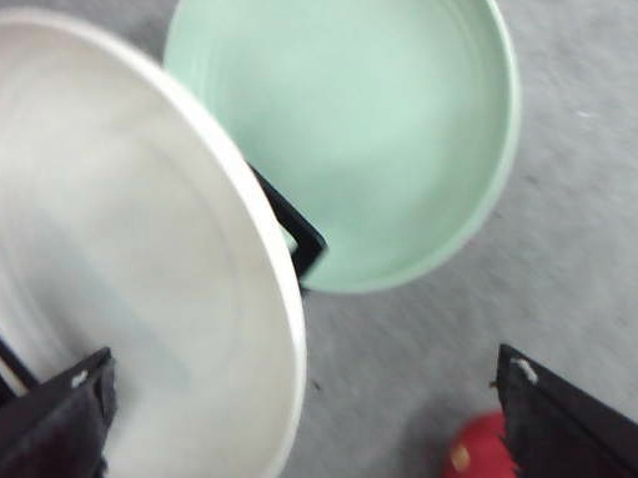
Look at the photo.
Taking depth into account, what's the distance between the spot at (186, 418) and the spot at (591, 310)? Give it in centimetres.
As the crow flies, the spot at (186, 418) to the spot at (591, 310) is 31.8 cm.
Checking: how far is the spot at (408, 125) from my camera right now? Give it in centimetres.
The depth at the spot at (408, 125) is 31.5 cm.
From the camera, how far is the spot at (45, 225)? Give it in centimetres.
The spot at (45, 225) has a depth from the camera of 26.2 cm.
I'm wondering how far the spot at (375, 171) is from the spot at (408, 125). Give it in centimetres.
Taking depth into account, the spot at (408, 125) and the spot at (375, 171) are 3.3 cm apart.
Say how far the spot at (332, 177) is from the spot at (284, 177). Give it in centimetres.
A string stretched from the spot at (332, 177) to the spot at (284, 177) would measure 3.2 cm.
